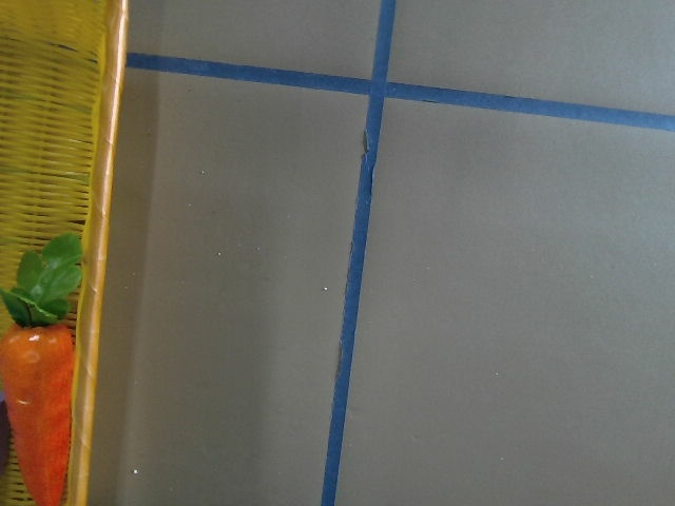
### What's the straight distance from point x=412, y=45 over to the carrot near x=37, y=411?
34.2 centimeters

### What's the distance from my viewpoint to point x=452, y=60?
33.0 centimeters

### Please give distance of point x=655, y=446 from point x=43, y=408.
42.5 centimeters

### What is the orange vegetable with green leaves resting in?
A yellow woven basket

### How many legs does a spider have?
A spider has eight legs.

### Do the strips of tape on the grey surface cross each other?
Yes, two strips of tape cross near the top of the view.

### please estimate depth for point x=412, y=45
32.9 centimeters

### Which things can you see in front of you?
A basket, a carrot and blue tape

